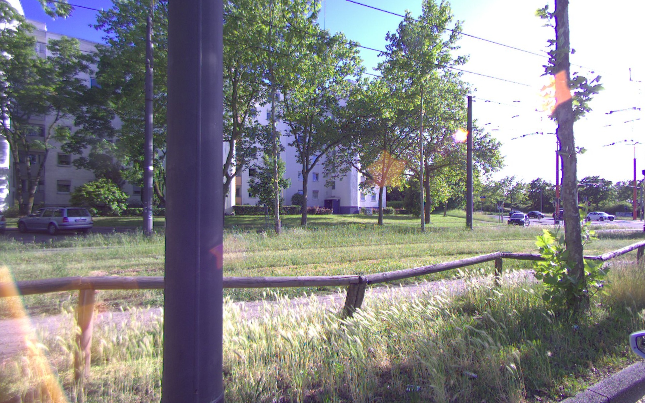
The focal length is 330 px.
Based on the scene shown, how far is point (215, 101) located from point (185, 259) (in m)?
6.49

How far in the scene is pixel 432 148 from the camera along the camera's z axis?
3282cm

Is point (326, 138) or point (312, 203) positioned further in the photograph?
point (312, 203)

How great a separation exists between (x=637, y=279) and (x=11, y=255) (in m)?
13.3

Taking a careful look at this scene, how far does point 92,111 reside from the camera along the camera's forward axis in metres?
26.0

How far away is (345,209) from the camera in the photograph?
51626mm

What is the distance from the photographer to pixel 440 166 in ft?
131

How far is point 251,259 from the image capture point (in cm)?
824

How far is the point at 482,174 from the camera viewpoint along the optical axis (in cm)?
3279

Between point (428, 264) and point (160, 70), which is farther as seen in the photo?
point (428, 264)

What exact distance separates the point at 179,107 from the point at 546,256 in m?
4.71

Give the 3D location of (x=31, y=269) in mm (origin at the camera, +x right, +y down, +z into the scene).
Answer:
(-5647, 1209, 6371)

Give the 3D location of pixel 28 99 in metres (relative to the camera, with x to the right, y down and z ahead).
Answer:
(-21.70, -7.36, 24.22)

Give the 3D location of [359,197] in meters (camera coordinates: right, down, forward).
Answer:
(6.14, -1.06, 58.65)

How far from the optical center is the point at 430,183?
3663 centimetres

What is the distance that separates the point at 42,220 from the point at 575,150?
22.7 meters

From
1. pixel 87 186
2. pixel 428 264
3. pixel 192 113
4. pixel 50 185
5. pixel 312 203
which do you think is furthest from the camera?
pixel 312 203

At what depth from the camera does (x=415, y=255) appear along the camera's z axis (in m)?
9.09

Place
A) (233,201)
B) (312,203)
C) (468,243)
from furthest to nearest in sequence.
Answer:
(312,203)
(233,201)
(468,243)

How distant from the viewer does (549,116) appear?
449cm

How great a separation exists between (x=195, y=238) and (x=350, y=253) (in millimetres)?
5221

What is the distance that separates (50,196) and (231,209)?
18.2 metres
